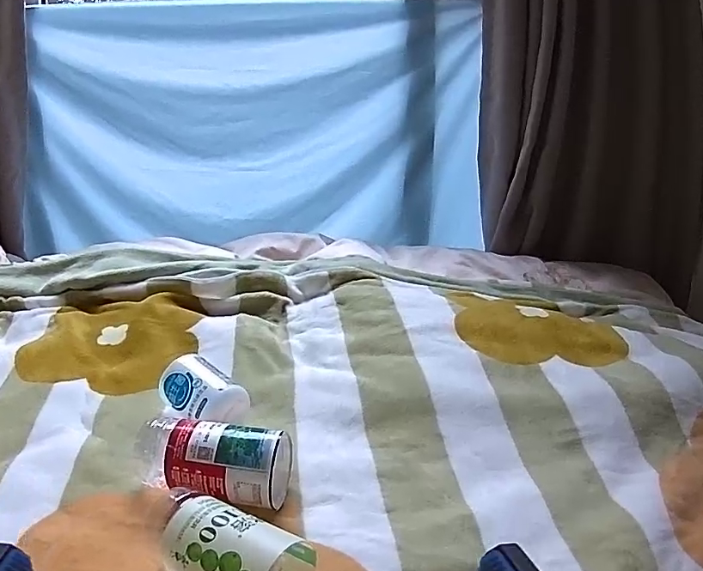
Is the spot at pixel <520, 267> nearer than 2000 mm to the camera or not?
Yep
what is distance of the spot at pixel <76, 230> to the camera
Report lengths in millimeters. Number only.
1134
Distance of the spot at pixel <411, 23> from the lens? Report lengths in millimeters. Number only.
1115
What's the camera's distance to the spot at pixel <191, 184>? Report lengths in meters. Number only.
1.149
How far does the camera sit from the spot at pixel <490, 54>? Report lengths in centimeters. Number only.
103.3
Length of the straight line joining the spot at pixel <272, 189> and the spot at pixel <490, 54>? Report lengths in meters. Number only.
0.575
